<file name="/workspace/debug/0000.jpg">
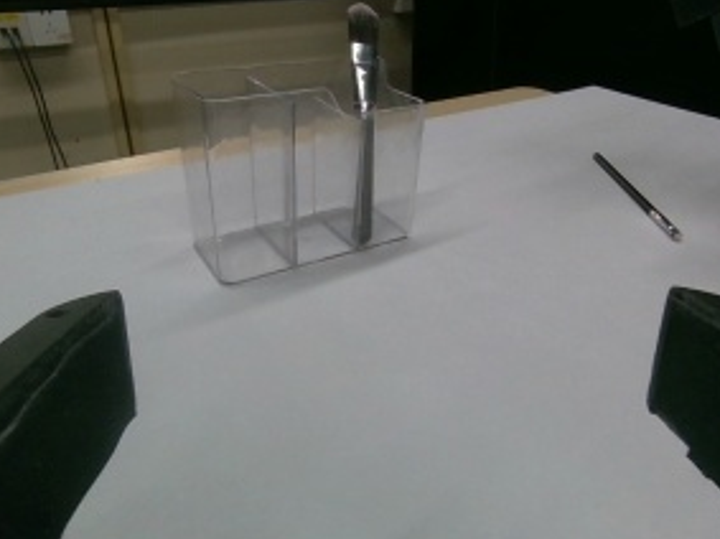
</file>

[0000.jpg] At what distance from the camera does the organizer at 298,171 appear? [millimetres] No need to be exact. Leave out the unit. 284
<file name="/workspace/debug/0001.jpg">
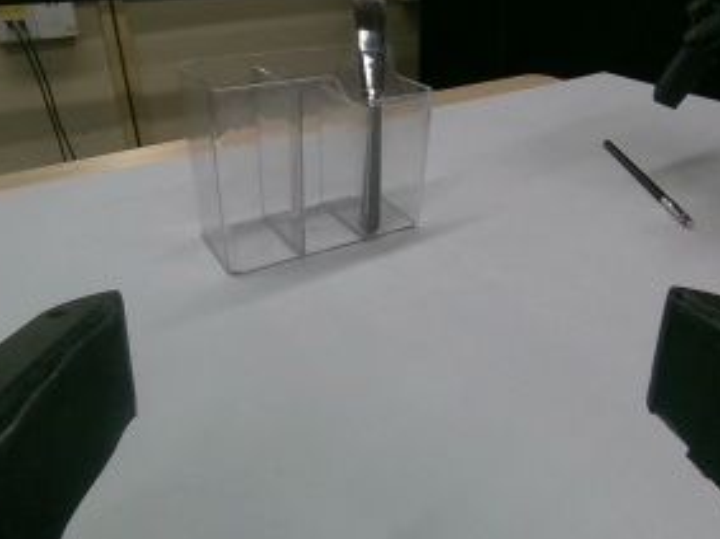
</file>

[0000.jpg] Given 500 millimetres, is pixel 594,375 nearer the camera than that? yes
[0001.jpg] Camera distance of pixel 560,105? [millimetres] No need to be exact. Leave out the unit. 578
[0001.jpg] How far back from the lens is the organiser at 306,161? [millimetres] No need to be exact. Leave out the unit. 284
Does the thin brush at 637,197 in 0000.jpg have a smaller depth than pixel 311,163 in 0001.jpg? no
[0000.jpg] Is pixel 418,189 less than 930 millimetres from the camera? yes
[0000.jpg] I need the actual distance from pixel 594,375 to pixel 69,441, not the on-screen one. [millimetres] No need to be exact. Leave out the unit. 233
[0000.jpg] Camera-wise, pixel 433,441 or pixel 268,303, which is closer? pixel 433,441
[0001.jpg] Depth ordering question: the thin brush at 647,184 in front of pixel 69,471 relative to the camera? no
